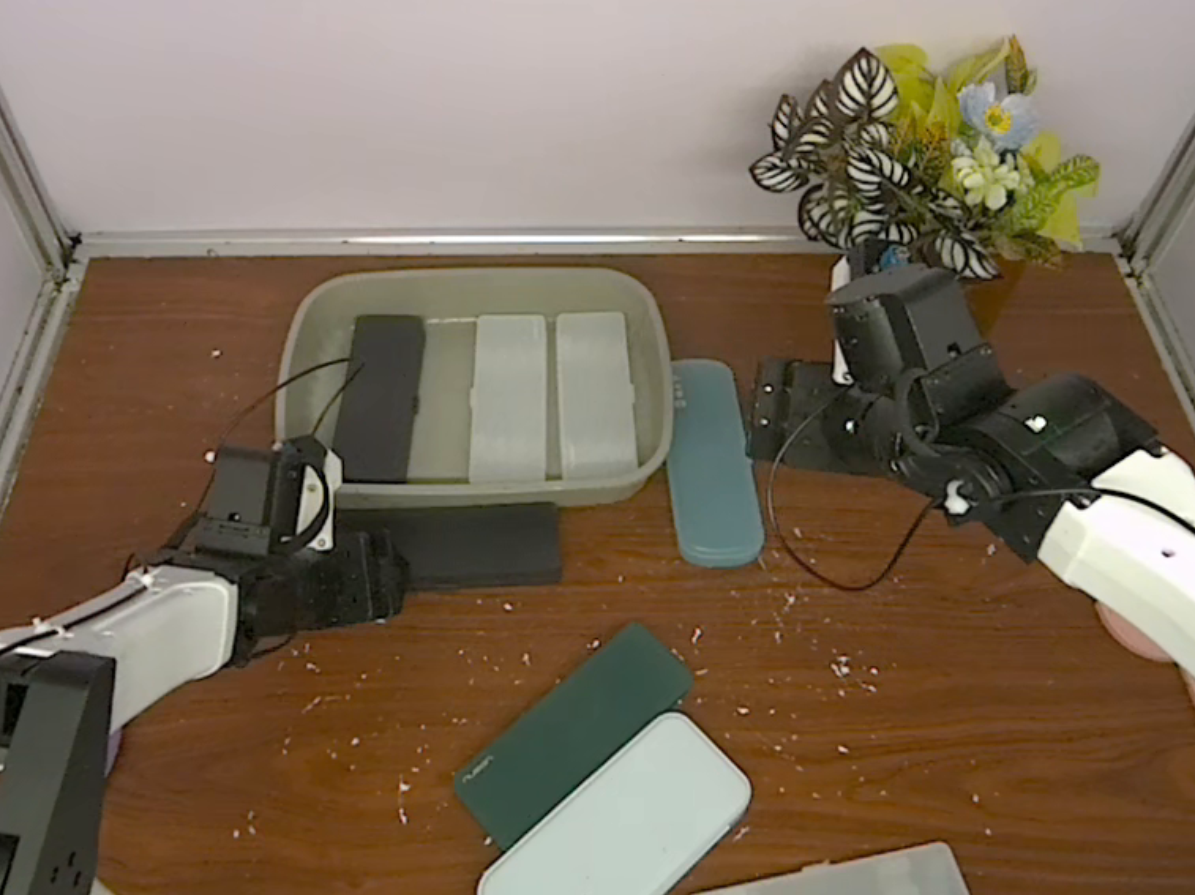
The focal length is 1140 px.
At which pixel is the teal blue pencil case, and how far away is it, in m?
(714, 466), 1.040 m
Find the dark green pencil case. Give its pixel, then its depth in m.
(608, 704), 0.898 m
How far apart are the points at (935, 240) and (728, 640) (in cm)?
36.6
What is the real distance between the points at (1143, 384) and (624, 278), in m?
0.519
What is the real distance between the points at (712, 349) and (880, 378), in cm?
50.1
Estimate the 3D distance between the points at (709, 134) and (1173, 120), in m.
0.458
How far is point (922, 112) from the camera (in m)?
0.990
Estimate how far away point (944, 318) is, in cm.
58.0
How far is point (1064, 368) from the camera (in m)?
1.116
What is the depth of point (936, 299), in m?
0.579
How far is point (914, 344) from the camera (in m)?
0.576
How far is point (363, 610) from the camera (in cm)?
84.9
